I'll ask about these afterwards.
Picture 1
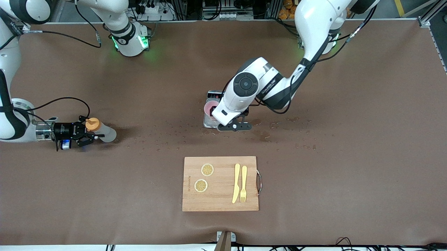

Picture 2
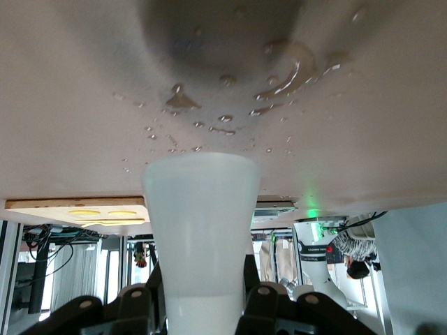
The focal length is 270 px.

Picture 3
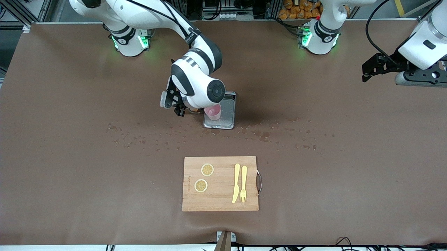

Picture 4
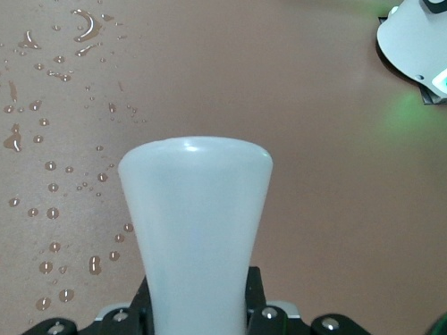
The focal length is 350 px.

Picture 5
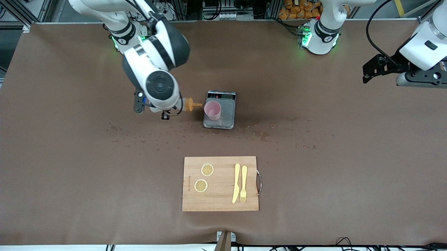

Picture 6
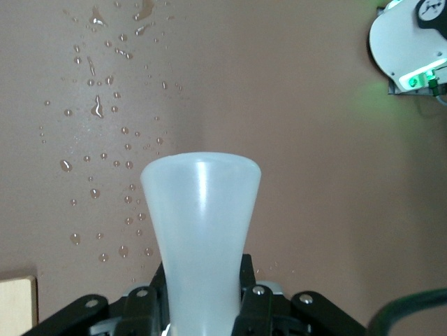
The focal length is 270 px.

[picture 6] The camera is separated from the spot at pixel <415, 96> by 55.9 centimetres.
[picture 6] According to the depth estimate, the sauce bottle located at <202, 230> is 12.7 centimetres from the camera.
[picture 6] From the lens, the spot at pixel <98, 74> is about 38.0 centimetres away.
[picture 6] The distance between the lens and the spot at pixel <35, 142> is 34.9 centimetres.
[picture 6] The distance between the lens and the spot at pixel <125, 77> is 39.0 centimetres.
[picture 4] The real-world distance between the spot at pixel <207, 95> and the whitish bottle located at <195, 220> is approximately 31.1 centimetres.
